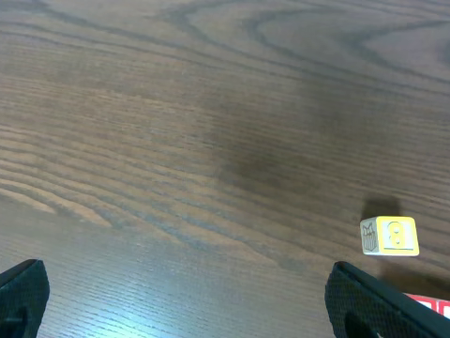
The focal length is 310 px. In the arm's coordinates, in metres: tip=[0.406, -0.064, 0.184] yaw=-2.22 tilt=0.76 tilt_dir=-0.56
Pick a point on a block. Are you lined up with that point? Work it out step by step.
Block: pixel (389, 233)
Going straight down, the gripper lands at: (199, 267)
Gap right in the image ~ 0.153 m
Gap up in the image ~ 0.028 m
Image right, in the arm's axes = (cos(yaw), sin(yaw)) = (cos(-2.22), sin(-2.22)) = (-0.605, -0.797)
Image up, in the arm's axes = (-sin(yaw), cos(yaw)) = (0.797, -0.605)
Move = gap right * image right + gap up * image up = 0.153 * (-0.605, -0.797) + 0.028 * (0.797, -0.605) = (-0.070, -0.139) m
Target = tip + move = (0.406, -0.064) + (-0.070, -0.139) = (0.336, -0.203) m
Distance to move = sqrt((-0.070)**2 + (-0.139)**2) = 0.156 m
Lined up (within 0.02 m)? 0.156 >= 0.02, so no
